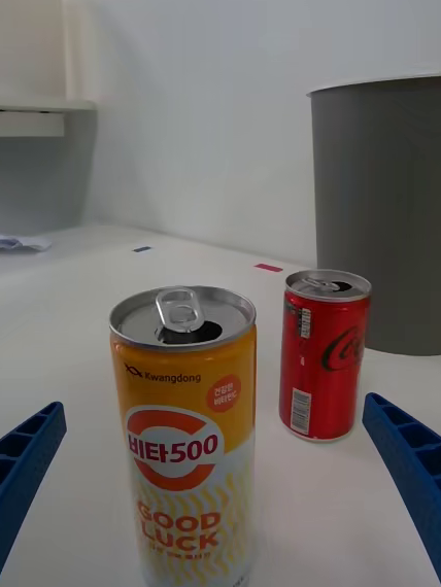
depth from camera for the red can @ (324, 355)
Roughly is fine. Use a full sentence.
Seen from the camera, the red can @ (324, 355) lies at a depth of 242 mm.

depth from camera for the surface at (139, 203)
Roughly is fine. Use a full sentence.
Seen from the camera, the surface at (139, 203) lies at a depth of 887 mm.

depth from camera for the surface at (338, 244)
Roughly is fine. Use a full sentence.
Seen from the camera, the surface at (338, 244) lies at a depth of 380 mm.

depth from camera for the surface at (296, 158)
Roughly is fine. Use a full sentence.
Seen from the camera, the surface at (296, 158) lies at a depth of 605 mm.

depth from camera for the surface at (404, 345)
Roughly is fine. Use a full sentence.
Seen from the camera, the surface at (404, 345) lies at a depth of 371 mm.

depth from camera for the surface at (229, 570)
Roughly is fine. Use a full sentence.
Seen from the camera, the surface at (229, 570) lies at a depth of 164 mm.

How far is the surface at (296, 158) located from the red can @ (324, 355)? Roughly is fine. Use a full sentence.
In the real scene, the surface at (296, 158) and the red can @ (324, 355) are separated by 439 mm, point to point.

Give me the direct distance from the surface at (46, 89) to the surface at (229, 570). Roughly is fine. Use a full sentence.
The actual distance between the surface at (46, 89) and the surface at (229, 570) is close to 948 mm.

